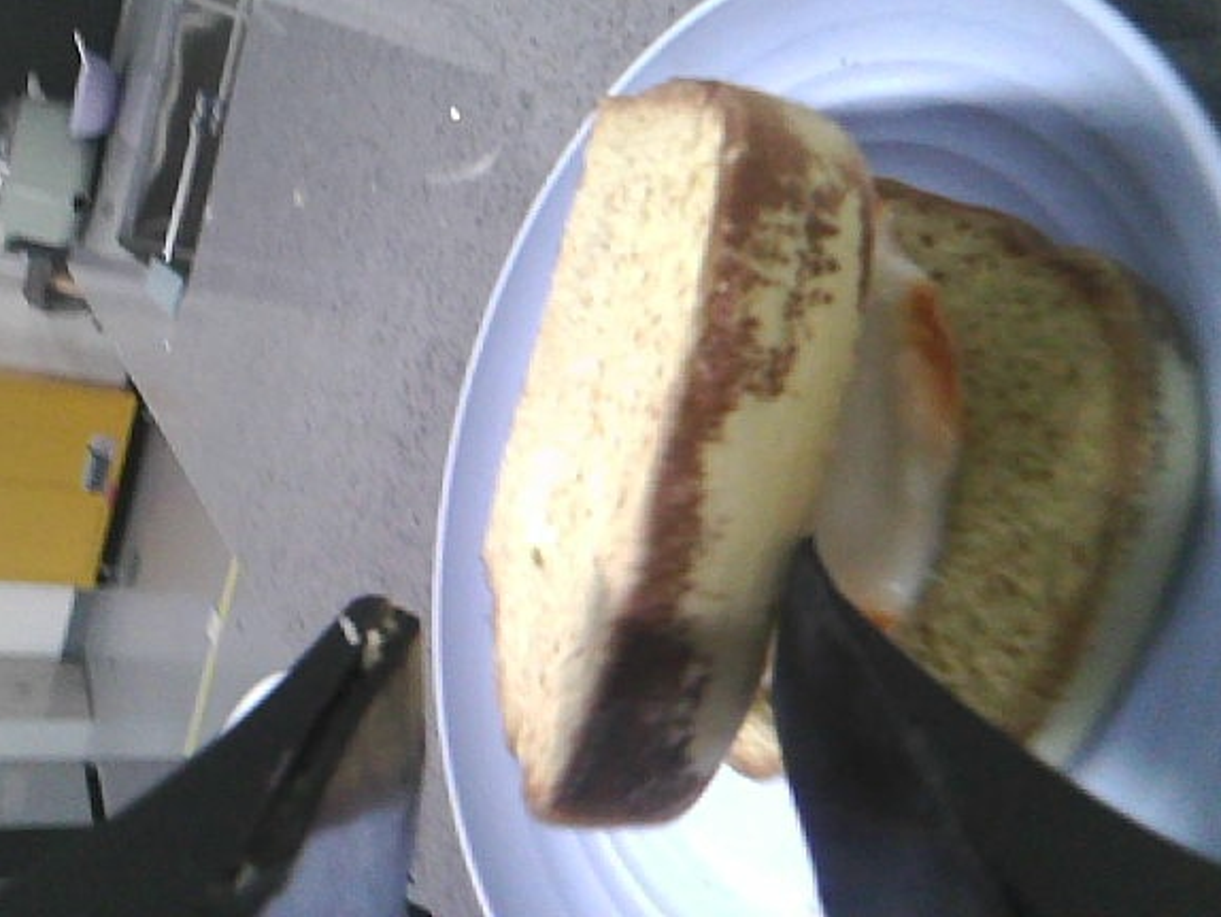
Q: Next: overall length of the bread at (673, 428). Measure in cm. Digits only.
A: 8.4
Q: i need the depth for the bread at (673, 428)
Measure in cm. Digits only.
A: 10.8
